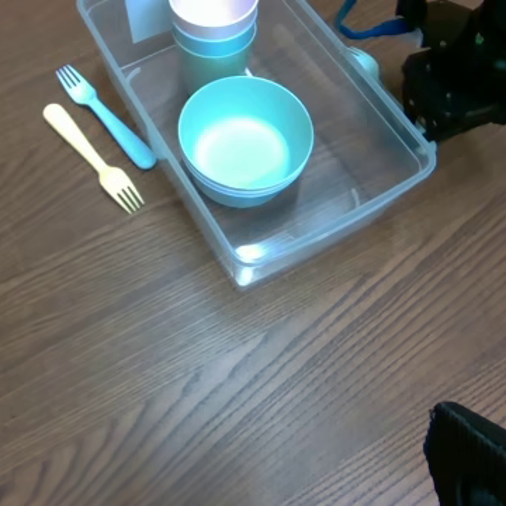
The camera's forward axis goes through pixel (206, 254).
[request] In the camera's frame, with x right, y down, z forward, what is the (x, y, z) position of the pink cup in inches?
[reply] (0.3, -7.7, 14.9)
